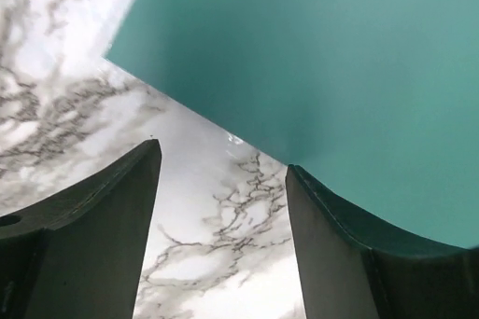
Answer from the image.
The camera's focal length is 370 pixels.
Looking down the gripper's axis, the fingertips are behind the teal cover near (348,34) by 5 cm.
The sideways correction needed to align the end effector with the teal cover is 5 cm right.
